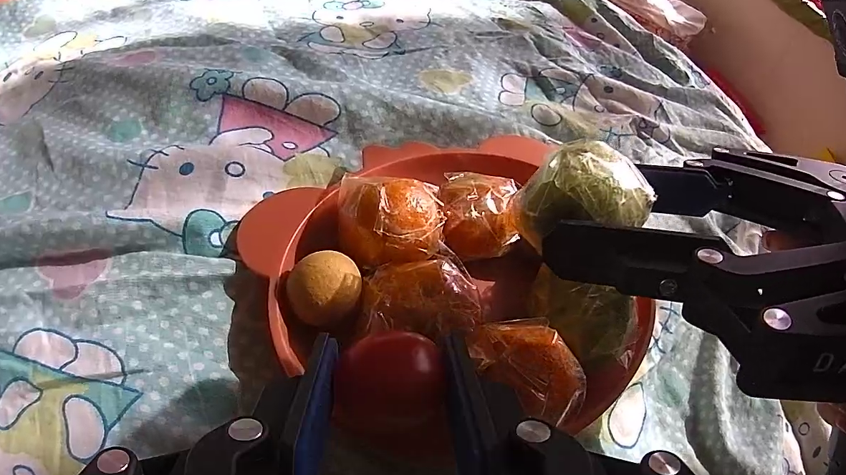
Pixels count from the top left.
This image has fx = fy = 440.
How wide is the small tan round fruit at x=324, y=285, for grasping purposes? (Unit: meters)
0.027 m

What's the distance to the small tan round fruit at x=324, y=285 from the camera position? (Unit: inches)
5.8 in

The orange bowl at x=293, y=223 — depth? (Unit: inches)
6.6 in

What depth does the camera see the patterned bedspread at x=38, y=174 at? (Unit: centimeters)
16.2 cm

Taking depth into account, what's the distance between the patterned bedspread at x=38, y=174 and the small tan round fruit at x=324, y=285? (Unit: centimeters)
15.5 cm

